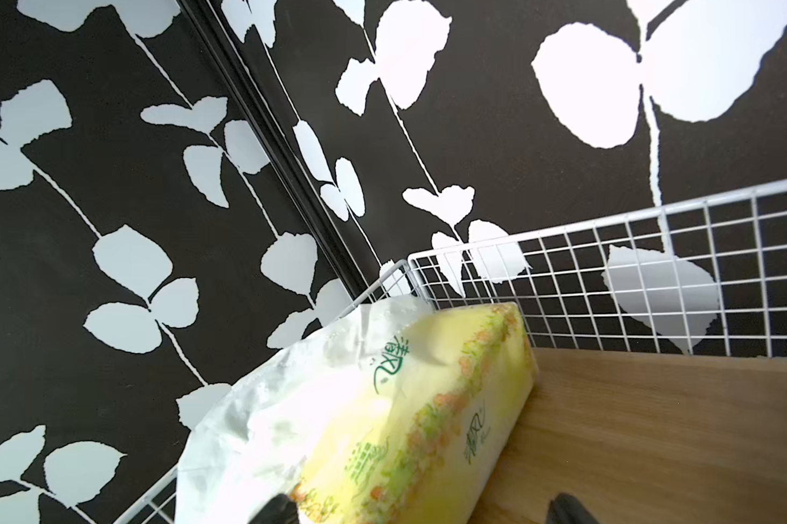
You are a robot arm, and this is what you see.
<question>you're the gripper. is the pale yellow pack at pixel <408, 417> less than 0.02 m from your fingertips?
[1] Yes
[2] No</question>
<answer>2</answer>
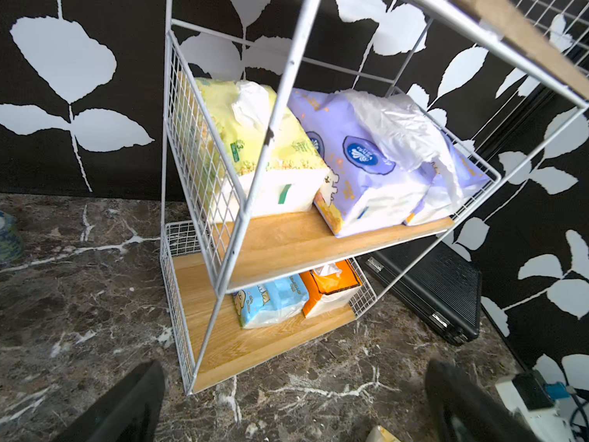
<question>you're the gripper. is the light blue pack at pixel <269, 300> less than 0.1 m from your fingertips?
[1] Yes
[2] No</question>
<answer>2</answer>
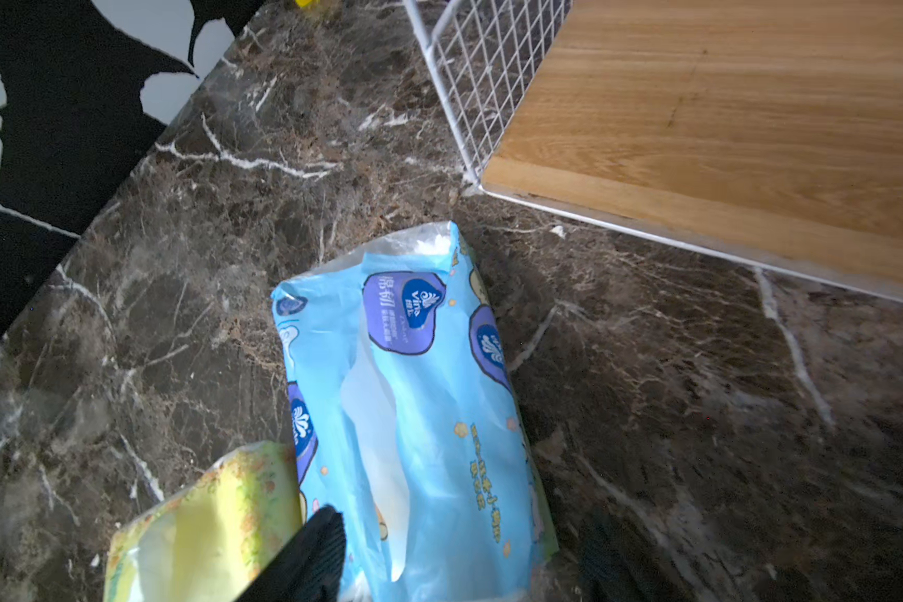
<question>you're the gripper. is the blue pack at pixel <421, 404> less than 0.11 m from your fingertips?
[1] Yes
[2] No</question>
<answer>1</answer>
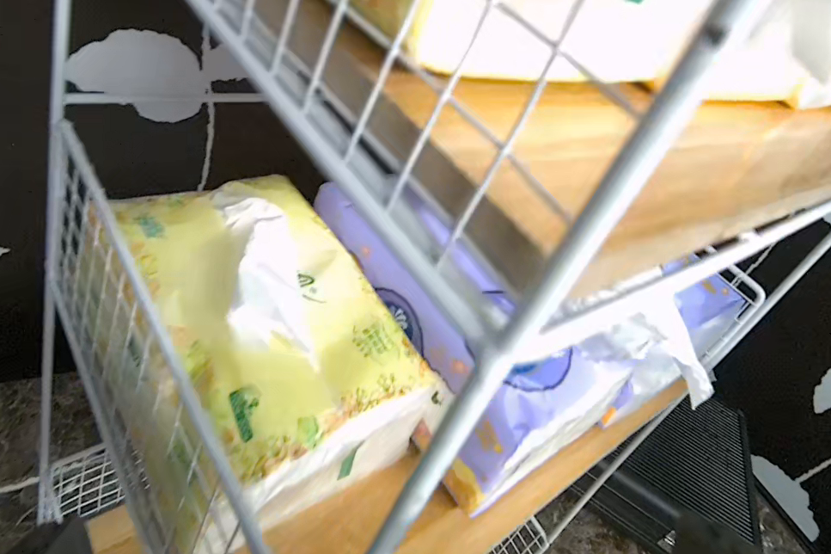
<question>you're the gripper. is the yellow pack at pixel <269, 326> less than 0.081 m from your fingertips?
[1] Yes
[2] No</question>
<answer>2</answer>
